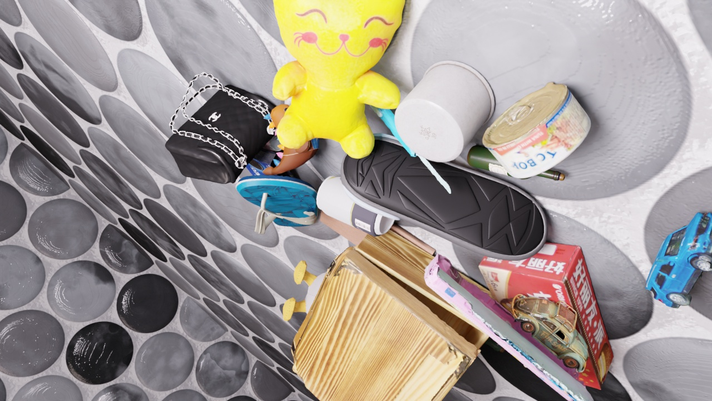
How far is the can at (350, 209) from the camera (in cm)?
78.5
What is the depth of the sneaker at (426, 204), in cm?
65.6
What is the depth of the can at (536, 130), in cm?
46.5
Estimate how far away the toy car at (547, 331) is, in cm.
59.8
